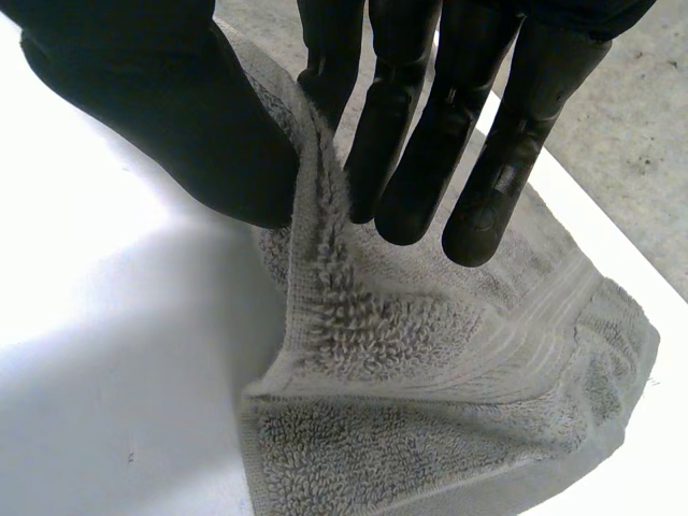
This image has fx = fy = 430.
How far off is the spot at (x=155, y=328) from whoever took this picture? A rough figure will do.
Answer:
13 centimeters
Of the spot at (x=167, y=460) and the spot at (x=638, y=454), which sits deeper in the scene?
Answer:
the spot at (x=638, y=454)
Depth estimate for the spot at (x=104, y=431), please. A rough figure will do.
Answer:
11 centimeters
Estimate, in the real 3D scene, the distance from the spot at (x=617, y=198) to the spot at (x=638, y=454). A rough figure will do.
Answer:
43 centimeters
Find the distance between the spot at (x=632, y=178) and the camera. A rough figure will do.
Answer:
56 centimeters
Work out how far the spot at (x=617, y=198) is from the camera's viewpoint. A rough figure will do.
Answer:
57 centimeters
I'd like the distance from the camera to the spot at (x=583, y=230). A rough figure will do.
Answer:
49 centimeters
